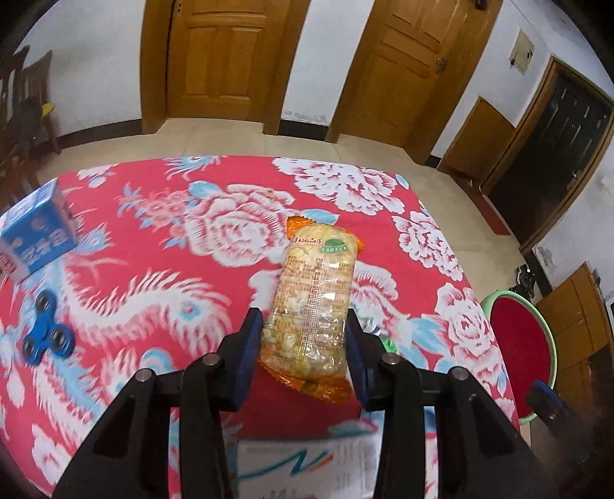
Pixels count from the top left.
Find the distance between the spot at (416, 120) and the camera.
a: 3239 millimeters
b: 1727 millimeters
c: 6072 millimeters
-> b: 1727 millimeters
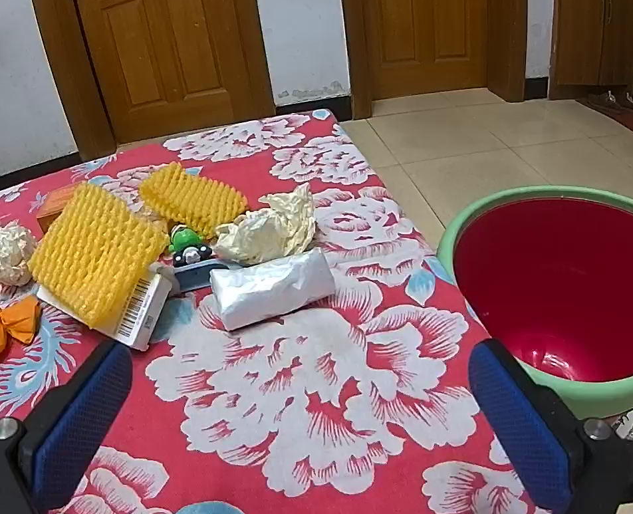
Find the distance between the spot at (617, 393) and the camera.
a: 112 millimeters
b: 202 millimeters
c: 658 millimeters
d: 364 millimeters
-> b: 202 millimeters
